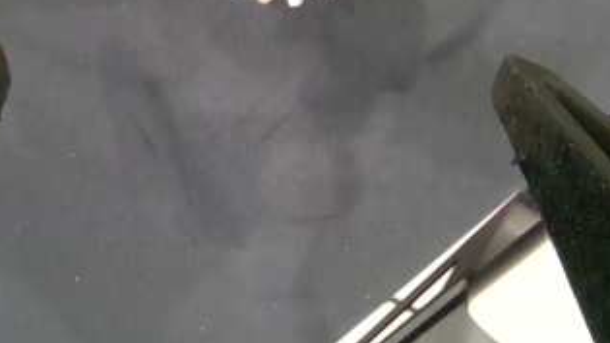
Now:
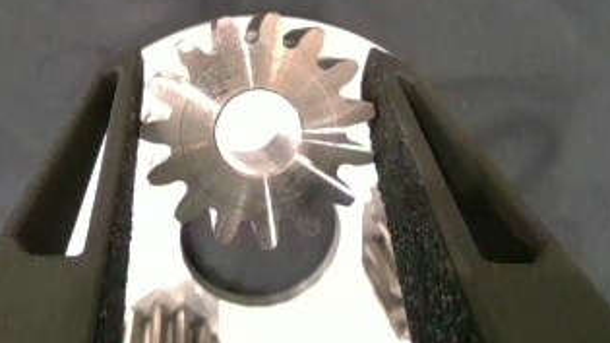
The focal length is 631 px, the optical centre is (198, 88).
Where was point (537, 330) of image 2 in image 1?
on the gripper
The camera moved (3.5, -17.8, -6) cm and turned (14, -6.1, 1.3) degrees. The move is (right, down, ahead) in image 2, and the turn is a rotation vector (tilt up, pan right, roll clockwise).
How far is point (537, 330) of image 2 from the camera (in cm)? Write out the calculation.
Match in image 1: it moves with the camera, so can't triangulate
Depth ≈ 6.9 cm
